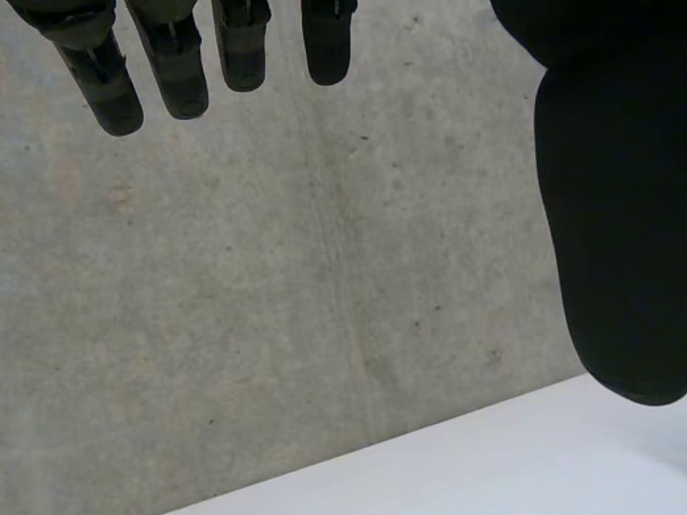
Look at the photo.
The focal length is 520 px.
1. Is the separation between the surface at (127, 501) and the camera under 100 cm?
yep
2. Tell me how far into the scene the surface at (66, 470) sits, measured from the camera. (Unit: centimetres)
63.0 cm
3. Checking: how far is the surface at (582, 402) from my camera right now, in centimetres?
72.2 cm
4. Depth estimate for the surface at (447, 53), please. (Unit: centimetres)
74.9 cm
